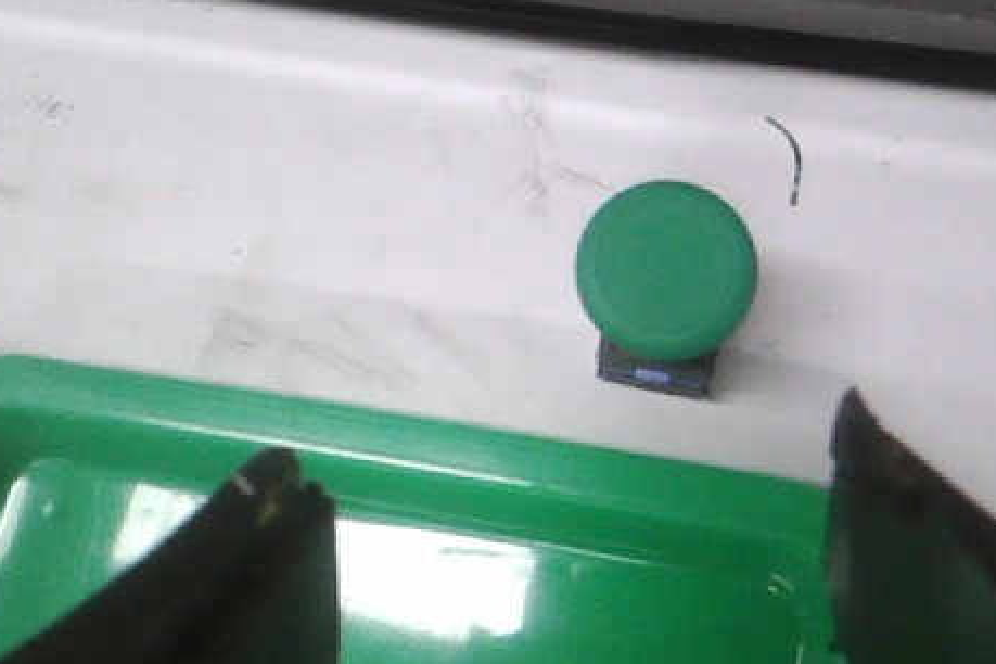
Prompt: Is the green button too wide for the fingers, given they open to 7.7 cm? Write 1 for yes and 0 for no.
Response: 0

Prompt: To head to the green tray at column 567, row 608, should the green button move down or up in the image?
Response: Down

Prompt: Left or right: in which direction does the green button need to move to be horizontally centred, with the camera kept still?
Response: Left

